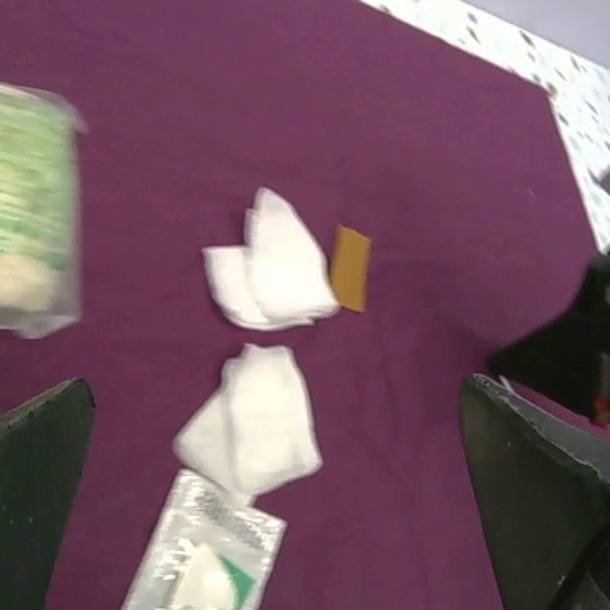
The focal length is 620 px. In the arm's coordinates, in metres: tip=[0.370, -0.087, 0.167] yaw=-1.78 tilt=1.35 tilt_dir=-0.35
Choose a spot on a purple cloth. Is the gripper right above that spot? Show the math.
Purple cloth: pixel (224, 75)
Where the gripper would land: (92, 480)
Error right in the picture ≈ 0.043 m
Error up in the picture ≈ 0.255 m
Picture right, in the arm's axes = (cos(yaw), sin(yaw)) = (cos(-1.78), sin(-1.78)) = (-0.208, -0.978)
Picture up, in the arm's axes = (-sin(yaw), cos(yaw)) = (0.978, -0.208)
Move = error right * picture right + error up * picture up = 0.043 * (-0.208, -0.978) + 0.255 * (0.978, -0.208) = (0.240, -0.095) m
New position = tip + move = (0.370, -0.087) + (0.240, -0.095) = (0.610, -0.182) m
Distance to move = sqrt(0.240^2 + (-0.095)^2) = 0.258 m
Lined up (within 0.02 m)? 0.258 >= 0.02, so no
